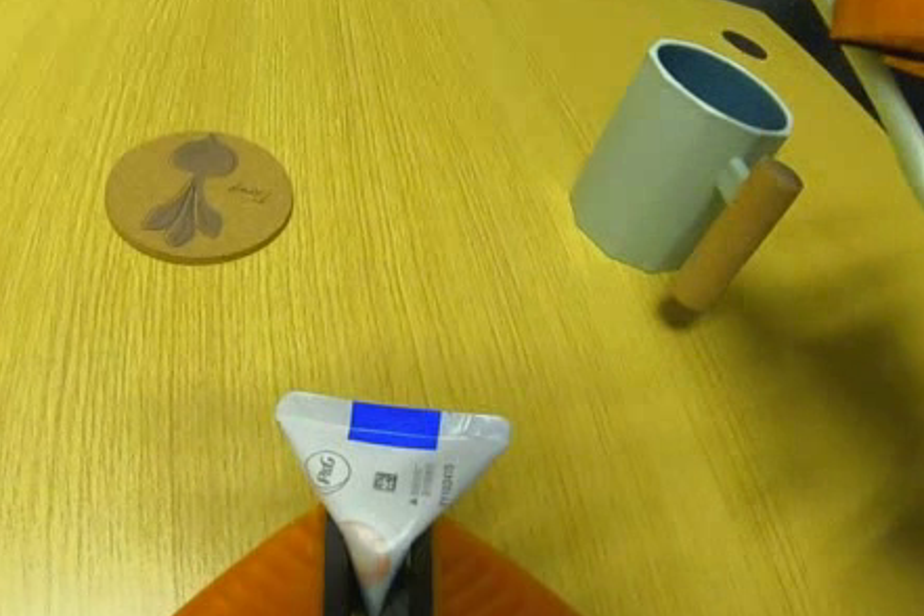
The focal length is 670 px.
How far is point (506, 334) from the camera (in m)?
0.26
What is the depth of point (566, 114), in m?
0.38
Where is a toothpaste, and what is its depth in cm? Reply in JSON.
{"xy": [397, 459], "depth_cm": 13.2}
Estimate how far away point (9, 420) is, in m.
0.18
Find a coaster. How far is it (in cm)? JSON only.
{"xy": [200, 181], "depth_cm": 27.1}
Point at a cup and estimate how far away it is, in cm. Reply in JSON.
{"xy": [694, 135], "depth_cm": 24.0}
